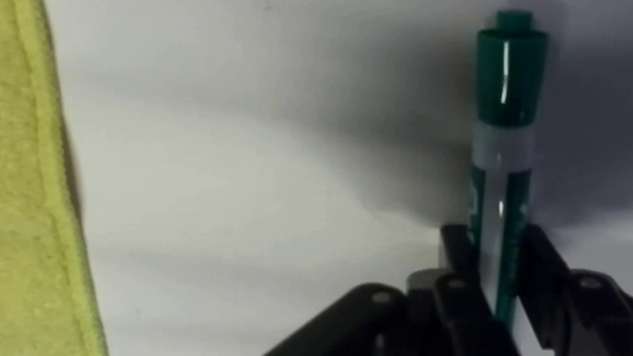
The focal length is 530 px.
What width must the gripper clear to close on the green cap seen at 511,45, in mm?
around 17 mm
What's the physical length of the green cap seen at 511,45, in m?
around 0.030 m
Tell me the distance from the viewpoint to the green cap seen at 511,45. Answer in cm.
around 13.2 cm
